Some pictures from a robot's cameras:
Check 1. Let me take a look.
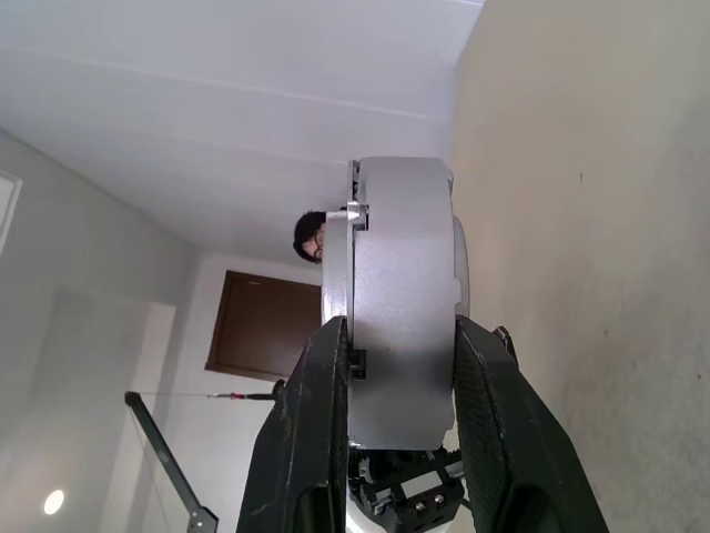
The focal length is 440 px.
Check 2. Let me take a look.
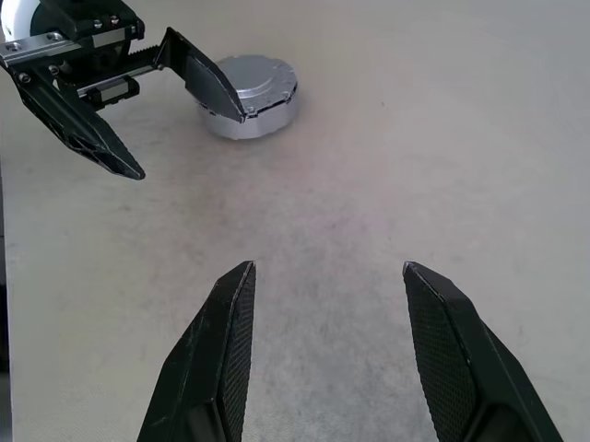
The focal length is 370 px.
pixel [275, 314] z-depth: 19 cm.
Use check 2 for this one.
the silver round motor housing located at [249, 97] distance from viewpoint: 26 cm.
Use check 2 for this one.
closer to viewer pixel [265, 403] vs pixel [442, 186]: Pixel [265, 403].
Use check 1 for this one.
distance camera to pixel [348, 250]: 10 cm.
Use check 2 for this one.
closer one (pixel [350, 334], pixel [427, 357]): Pixel [427, 357].
